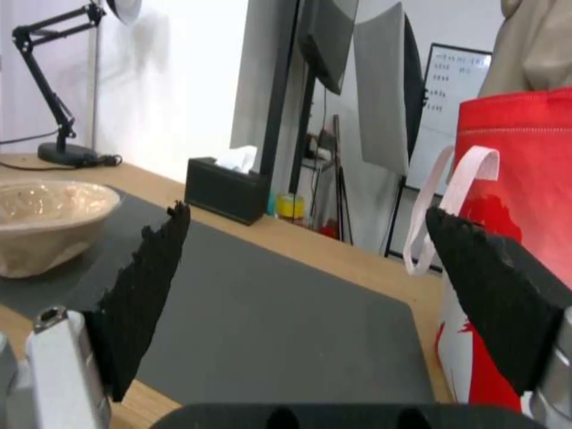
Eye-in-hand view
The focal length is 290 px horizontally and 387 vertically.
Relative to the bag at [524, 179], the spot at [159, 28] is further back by 0.678 m.
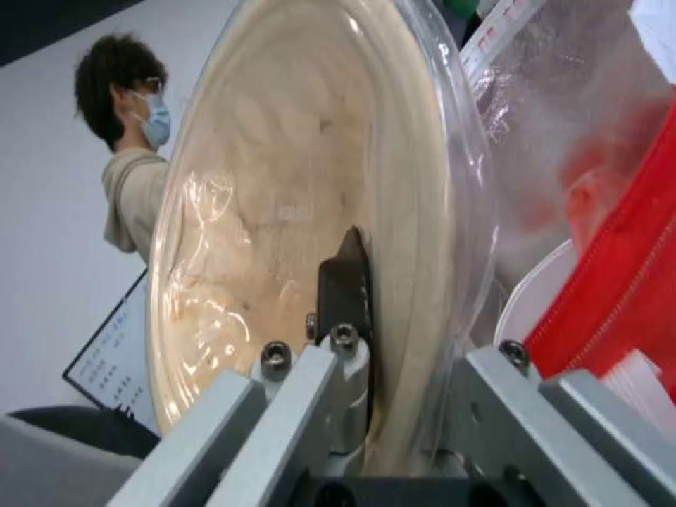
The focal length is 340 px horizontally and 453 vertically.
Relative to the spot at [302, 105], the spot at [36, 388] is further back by 1.912 m.
